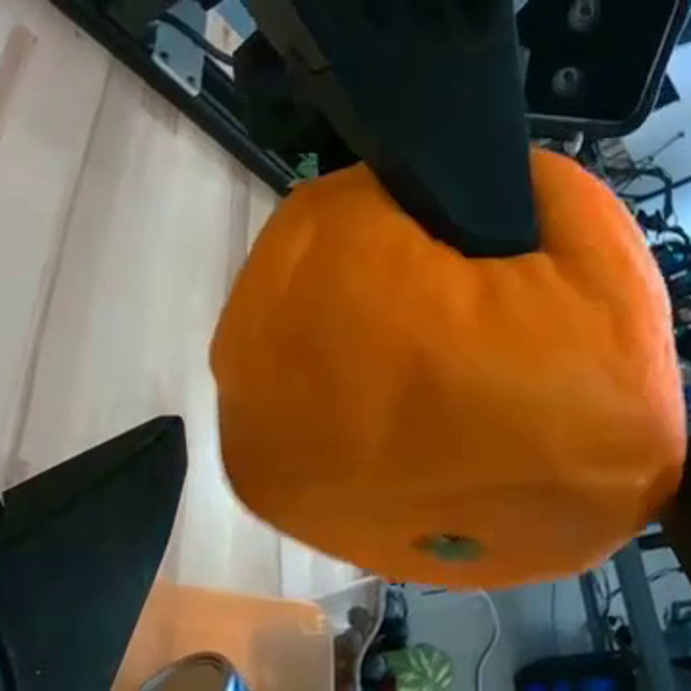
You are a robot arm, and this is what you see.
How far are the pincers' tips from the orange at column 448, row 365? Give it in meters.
0.042 meters.
